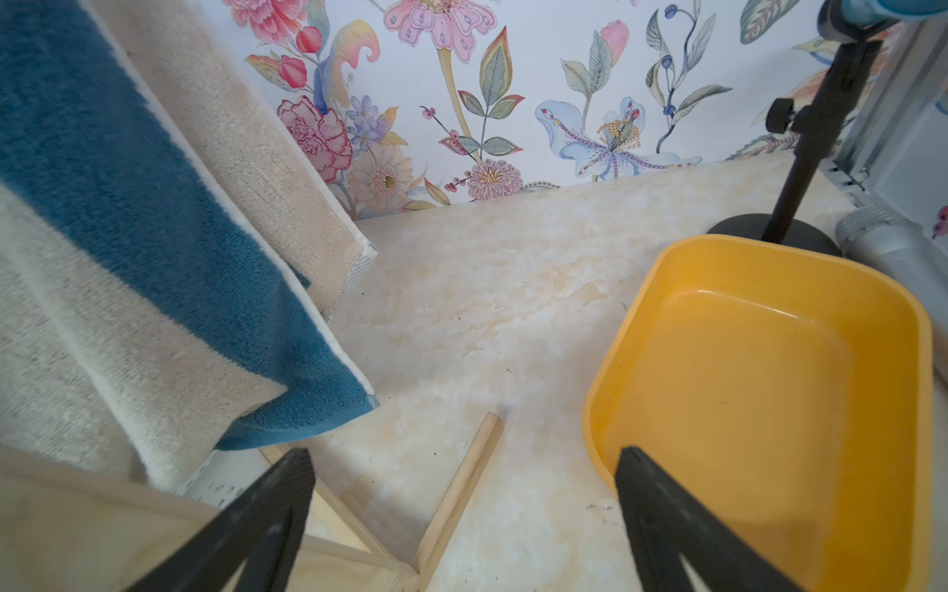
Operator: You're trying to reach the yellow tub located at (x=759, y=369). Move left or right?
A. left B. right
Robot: B
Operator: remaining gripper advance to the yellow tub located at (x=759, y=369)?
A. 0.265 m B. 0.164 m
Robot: B
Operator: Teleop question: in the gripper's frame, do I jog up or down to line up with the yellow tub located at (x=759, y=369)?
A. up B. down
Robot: B
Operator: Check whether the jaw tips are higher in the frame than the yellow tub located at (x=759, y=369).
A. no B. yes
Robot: A
